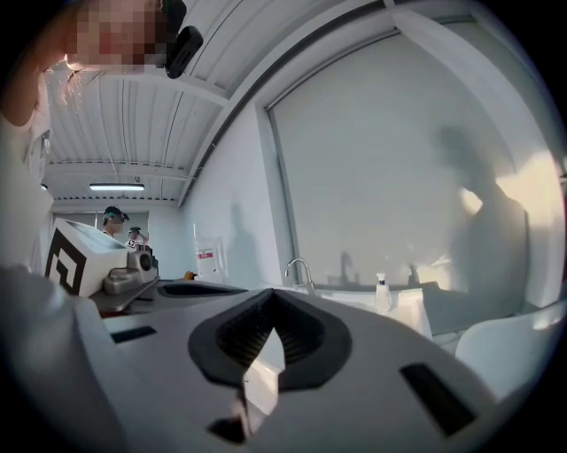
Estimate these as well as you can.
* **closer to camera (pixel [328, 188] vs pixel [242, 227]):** pixel [328, 188]
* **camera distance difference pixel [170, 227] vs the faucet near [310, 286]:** 108.3 inches
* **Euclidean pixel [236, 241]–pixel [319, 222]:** 32.2 inches
